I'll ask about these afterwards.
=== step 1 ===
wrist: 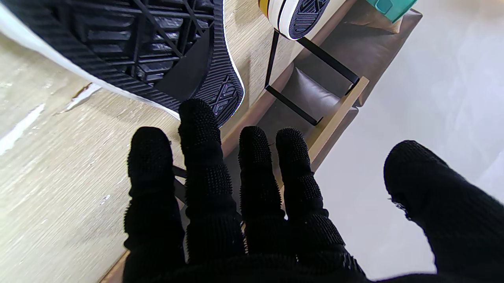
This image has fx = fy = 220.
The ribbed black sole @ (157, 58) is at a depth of four inches.
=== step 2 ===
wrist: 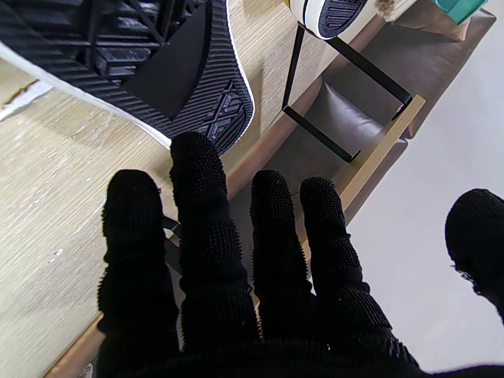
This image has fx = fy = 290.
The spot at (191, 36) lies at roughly four inches from the camera.
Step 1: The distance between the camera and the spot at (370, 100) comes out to twenty-two inches.
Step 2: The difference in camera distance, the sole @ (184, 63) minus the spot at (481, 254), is two inches.
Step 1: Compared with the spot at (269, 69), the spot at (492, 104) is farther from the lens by four inches.
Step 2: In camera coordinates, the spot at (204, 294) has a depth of three inches.
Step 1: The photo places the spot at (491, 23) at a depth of twenty-four inches.
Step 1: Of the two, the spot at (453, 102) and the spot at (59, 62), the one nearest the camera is the spot at (59, 62).
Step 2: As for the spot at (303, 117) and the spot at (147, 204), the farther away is the spot at (303, 117).
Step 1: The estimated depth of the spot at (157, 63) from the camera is four inches.
